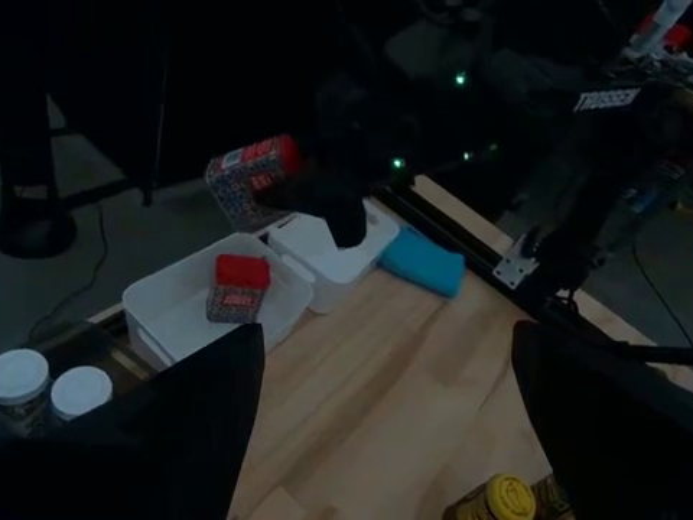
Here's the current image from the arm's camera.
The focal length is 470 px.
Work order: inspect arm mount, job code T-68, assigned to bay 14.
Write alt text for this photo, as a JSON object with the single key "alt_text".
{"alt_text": "A dark robot arm over a wooden tabletop with white bins and several capped containers"}
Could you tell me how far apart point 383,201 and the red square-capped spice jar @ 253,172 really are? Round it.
54 cm
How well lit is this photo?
The photo is dimly lit, with much of the scene in deep shadow.
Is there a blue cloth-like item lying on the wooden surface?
Yes, a folded blue item lies on the wooden surface.
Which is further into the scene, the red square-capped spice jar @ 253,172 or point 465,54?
the red square-capped spice jar @ 253,172
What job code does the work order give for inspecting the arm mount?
The job code is T-68.
